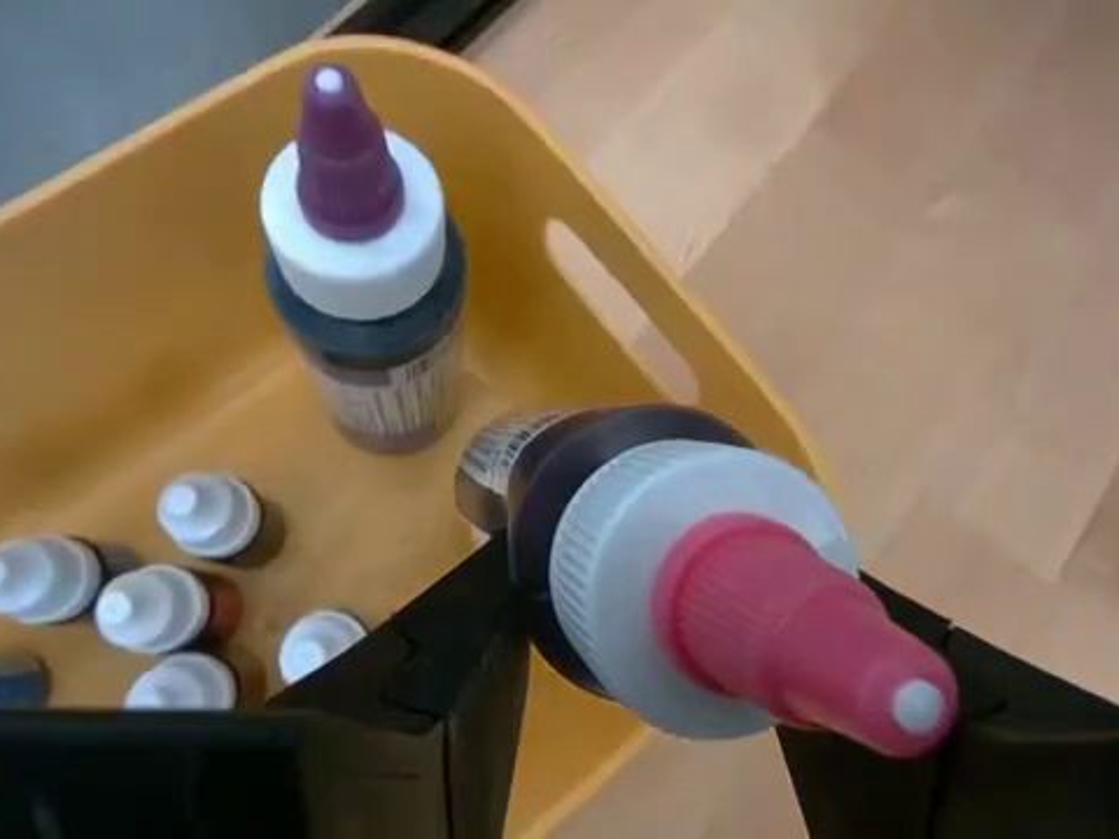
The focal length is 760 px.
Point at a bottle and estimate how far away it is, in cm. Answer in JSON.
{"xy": [367, 266], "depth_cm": 11.1}
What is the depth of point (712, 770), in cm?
19.6
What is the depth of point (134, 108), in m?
0.215
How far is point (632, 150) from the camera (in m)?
0.239
